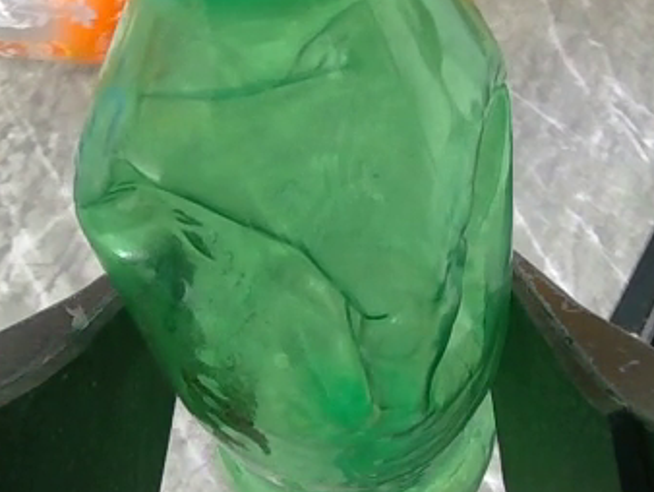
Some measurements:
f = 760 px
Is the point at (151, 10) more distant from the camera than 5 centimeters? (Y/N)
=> Y
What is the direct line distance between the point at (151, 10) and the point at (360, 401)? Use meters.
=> 0.052 meters
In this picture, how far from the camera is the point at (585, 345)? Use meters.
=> 0.094 meters
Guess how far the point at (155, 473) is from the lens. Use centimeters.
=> 13.0 centimeters
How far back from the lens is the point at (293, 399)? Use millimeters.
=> 96 millimeters
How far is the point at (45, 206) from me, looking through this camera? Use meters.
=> 0.354 meters
